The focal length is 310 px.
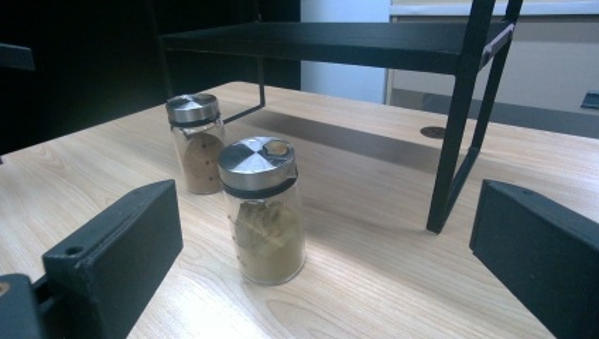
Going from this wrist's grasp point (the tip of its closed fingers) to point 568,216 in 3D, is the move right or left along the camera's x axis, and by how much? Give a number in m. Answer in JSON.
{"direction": "right", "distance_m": 0.057}

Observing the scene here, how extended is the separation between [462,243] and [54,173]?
2.173 ft

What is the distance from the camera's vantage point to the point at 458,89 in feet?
0.931

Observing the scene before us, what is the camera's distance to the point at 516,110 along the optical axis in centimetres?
147.9

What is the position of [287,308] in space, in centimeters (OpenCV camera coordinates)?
(-1.1, 13.1, 28.8)

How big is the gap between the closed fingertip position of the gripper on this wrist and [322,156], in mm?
445

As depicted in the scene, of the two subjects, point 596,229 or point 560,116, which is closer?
point 596,229

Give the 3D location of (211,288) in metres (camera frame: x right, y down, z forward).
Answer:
(-0.089, 0.122, 0.311)

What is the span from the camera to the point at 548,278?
7.3cm

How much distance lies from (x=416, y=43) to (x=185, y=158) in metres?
0.339

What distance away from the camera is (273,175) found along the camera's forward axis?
10.53 inches

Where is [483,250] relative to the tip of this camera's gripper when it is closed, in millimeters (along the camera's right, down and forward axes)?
(47, 18, -20)

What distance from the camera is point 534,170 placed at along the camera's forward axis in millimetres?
471

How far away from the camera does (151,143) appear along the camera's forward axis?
64.6 cm

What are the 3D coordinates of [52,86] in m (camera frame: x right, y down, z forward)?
(-0.667, -0.224, 0.826)

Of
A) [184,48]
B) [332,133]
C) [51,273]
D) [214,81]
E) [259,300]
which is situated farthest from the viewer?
[214,81]

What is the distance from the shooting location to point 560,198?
40.4cm

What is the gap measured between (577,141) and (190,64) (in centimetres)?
111.9

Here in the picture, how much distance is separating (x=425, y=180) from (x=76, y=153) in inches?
26.23

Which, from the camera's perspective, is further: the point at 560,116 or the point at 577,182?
the point at 560,116

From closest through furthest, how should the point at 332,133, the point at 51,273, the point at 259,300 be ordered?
the point at 51,273 < the point at 259,300 < the point at 332,133

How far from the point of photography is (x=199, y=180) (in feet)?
1.513

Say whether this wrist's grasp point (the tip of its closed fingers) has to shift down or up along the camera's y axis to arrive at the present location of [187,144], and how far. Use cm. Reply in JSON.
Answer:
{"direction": "up", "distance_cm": 4.2}

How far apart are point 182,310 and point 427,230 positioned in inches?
11.11

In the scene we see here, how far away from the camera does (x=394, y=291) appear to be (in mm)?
296

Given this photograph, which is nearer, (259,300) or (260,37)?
(259,300)

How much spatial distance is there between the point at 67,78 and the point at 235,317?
0.898 m
